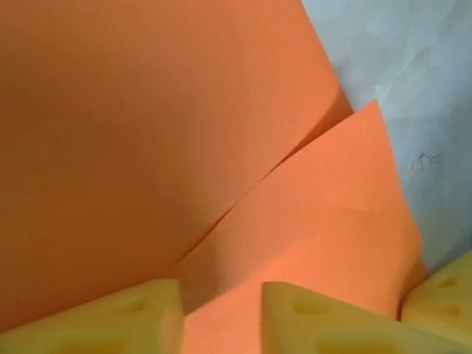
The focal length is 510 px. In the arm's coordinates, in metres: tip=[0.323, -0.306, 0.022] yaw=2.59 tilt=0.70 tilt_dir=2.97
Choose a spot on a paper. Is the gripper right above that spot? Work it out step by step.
Paper: at (324, 225)
Spot straight below the gripper: (202, 292)
Offset right in the picture ≈ 0.032 m
Offset up in the picture ≈ 0.006 m
Picture right, in the arm's axes = (cos(yaw), sin(yaw)) = (cos(2.59), sin(2.59)) = (-0.852, 0.524)
Picture up, in the arm's axes = (-sin(yaw), cos(yaw)) = (-0.524, -0.852)
Move = offset right × picture right + offset up × picture up = 0.032 × (-0.852, 0.524) + 0.006 × (-0.524, -0.852) = (-0.030, 0.012) m
Target = tip + move = (0.323, -0.306) + (-0.030, 0.012) = (0.293, -0.294) m
Distance to move = √((-0.030)² + 0.012²) = 0.032 m
Lined up (within 0.02 m)? 0.032 ≥ 0.02, so no
